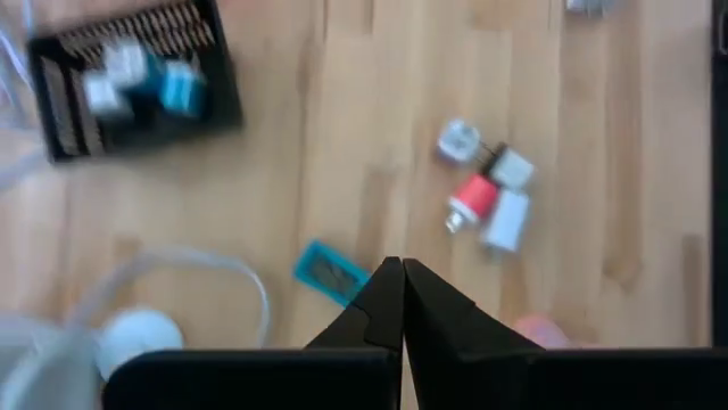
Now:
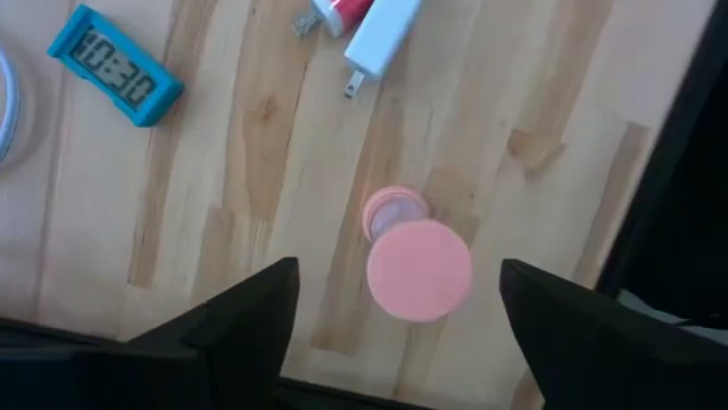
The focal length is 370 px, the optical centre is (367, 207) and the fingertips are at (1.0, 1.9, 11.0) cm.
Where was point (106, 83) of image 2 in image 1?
[326, 285]
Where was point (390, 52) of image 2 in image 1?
[517, 234]
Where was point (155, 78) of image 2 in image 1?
[356, 276]
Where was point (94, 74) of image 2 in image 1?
[319, 281]
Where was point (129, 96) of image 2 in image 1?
[340, 290]
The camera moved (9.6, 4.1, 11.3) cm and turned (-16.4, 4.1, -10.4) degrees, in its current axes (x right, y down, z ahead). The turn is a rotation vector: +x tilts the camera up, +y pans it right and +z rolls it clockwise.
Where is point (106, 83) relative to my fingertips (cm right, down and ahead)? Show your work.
Match in image 1: (326, 285)
Lens distortion: small
Without the rotation = (326, 285) rotated by (16.4, -4.1, 10.4) degrees = (296, 168)
Shift in x = 296 - 106 = 190 px
Pixels from centre = 296 - 367 = -71 px
Depth = (focal length * move right - pixels from centre * move ahead) / shift = (370 * 9.6 - (-71) * 11.3) / 190 = (3552 - (-802.3)) / 190 = 4354.3 / 190 = 22.9 cm
Right of the camera ~ -16.4 cm
Down from the camera ~ -7.8 cm
From the fingertips = (right, down, depth) - fingertips = (-16.4, -7.8, 22.9) - (1.0, 1.9, 11.0) = (-17.4, -9.7, 11.9) cm
Would closing now pinch that exact spot? no
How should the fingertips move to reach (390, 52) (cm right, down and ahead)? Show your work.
Match in image 1: (517, 234)
Lens distortion: small
Without the rotation = (517, 234) rotated by (16.4, -4.1, 10.4) degrees = (491, 152)
Shift in x = 491 - 390 = 101 px
Pixels from centre = 491 - 367 = 124 px
Depth = (focal length * move right - pixels from centre * move ahead) / shift = (370 * 9.6 - 124 * 11.3) / 101 = (3552 - 1401.2) / 101 = 2150.8 / 101 = 21.3 cm
Right of the camera = (x - centre x) * depth / focal length = (390 - 367) * 21.3 / 370 = 1.3 cm
Down from the camera = (y - centre y) * depth / focal length = (52 - 207) * 21.3 / 370 = -8.9 cm
From the fingertips = (right, down, depth) - fingertips = (1.3, -8.9, 21.3) - (1.0, 1.9, 11.0) = (0.3, -10.8, 10.3) cm
Would closing now pinch that exact spot? no
